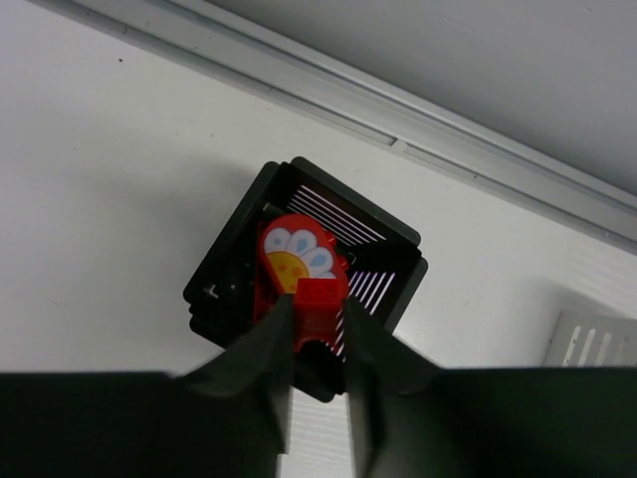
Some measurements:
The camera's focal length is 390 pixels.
Given the black bin located at (221, 249) and the small red brick located at (320, 294), return the one closer to the camera.
small red brick
How far does the camera sit from the point at (392, 242), in centimeters? Roughly is fine. Digits only.
19
Where along the depth axis is the point at (503, 20), counting from the camera, in centimeters? Roughly is fine. Digits only.
23
In terms of depth, which comes first from the camera: the point at (443, 89) or the point at (252, 334)?
point at (252, 334)
